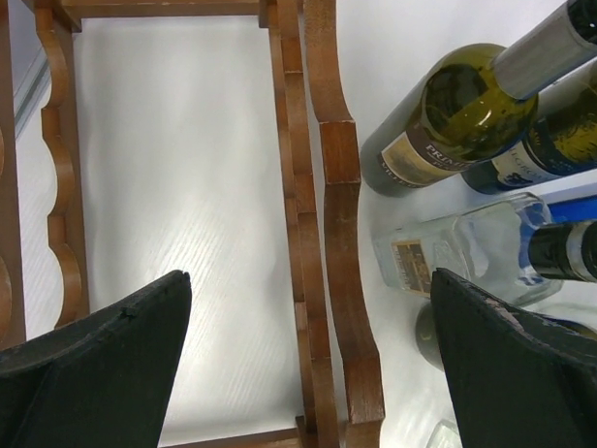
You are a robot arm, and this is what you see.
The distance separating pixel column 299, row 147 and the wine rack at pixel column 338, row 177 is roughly 13 cm.
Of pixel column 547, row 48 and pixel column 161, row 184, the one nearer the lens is pixel column 547, row 48.
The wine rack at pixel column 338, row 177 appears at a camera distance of 17 cm.
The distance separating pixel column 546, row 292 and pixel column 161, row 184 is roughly 34 cm.
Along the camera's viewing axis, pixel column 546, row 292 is 24 cm out.
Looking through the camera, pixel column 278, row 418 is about 41 cm away.
